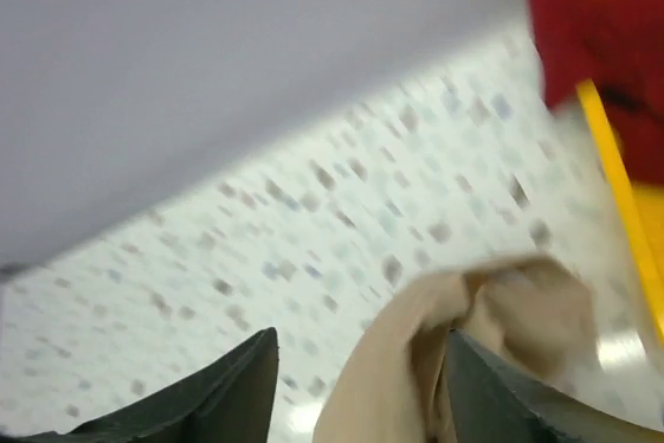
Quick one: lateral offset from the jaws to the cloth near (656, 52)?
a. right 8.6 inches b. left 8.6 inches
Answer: a
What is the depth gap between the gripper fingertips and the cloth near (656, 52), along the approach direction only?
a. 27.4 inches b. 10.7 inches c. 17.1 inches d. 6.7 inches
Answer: b
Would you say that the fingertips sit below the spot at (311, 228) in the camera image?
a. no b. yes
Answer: b
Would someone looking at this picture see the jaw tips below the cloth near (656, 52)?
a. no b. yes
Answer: b
